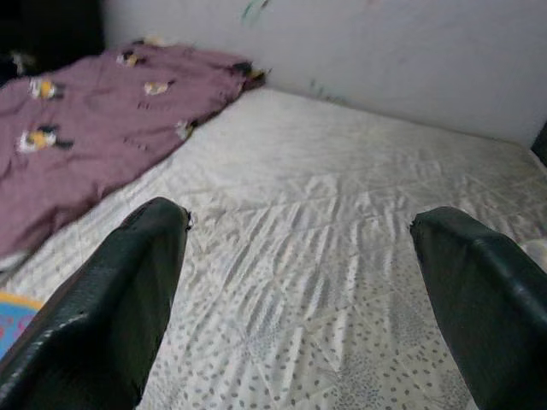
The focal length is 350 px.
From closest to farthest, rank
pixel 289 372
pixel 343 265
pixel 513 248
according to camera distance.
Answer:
1. pixel 513 248
2. pixel 289 372
3. pixel 343 265

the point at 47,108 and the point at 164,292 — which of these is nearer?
the point at 164,292

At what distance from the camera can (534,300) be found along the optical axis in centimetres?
6.0

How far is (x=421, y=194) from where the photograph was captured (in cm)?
92.6

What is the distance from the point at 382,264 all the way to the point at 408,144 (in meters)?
0.63

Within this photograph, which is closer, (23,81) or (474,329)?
(474,329)

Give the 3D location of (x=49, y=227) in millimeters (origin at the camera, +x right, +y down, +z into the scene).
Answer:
(-410, 46, 630)

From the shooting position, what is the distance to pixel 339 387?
47.7cm

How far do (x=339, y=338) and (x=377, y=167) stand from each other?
0.60m

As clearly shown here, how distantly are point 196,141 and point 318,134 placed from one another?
40.2 cm

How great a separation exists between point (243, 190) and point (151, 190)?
0.21 metres

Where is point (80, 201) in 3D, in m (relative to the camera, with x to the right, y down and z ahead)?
(-0.385, -0.003, 0.688)

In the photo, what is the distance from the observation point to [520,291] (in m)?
0.06

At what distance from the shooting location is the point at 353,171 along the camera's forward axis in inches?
38.40

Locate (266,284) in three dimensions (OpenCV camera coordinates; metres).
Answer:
(-0.014, 0.143, 0.607)

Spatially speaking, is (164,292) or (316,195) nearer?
(164,292)

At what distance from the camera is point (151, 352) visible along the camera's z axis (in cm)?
7.7

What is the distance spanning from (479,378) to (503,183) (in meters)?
1.16

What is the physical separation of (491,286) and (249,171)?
0.85 meters

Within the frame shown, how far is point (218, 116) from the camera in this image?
3.796ft

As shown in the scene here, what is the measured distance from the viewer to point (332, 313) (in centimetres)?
57.5

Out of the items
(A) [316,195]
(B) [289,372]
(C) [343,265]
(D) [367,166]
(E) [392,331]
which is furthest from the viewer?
(D) [367,166]

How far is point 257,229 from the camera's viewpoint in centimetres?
72.2
